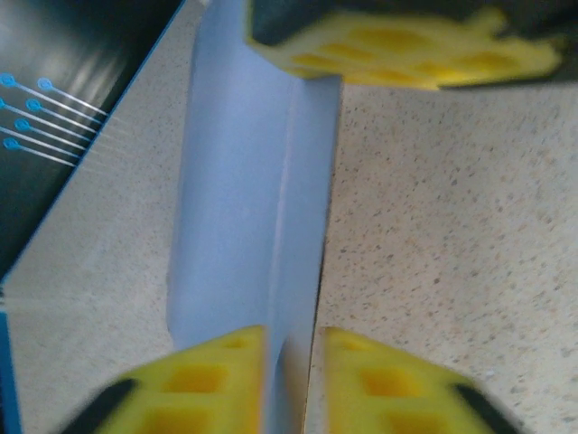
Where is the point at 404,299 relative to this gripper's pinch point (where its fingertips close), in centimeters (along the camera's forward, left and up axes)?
(15.9, -8.1, -2.5)

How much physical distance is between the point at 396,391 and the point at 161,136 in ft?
1.51

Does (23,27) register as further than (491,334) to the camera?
Yes

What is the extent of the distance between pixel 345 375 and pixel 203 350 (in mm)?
30

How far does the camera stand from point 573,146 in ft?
0.71

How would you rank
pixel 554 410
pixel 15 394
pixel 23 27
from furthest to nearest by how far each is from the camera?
pixel 15 394 > pixel 23 27 > pixel 554 410

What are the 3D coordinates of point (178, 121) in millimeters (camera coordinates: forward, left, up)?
(452, 142, 122)

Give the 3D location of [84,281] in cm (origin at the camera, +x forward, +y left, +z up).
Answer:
(49.4, 29.0, -9.2)

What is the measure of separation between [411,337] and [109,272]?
0.39 m

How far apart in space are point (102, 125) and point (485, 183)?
585 mm

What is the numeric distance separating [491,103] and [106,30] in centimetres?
52.4

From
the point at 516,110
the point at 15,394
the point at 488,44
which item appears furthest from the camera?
the point at 15,394

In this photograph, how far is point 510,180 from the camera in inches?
9.08

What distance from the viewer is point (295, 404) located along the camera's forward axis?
0.08 meters

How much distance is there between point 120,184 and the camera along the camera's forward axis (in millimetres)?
497

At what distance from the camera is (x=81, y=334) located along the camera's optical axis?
47.0 centimetres

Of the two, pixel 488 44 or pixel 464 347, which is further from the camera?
pixel 464 347

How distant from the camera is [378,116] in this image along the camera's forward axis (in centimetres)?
29.5

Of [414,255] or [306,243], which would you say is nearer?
[306,243]

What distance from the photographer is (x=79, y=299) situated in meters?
0.49

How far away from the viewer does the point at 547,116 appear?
0.23 metres

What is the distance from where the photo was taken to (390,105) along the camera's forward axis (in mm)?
291

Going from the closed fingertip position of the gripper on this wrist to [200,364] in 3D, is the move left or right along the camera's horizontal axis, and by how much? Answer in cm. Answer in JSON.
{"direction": "left", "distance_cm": 1.9}

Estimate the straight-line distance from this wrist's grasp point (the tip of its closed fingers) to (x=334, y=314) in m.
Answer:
0.19

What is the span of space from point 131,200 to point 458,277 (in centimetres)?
40.8

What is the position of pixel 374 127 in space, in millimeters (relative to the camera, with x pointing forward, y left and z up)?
(295, -72, 75)

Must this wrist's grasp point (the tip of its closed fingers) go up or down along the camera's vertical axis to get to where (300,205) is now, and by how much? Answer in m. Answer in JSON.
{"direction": "up", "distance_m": 0.037}
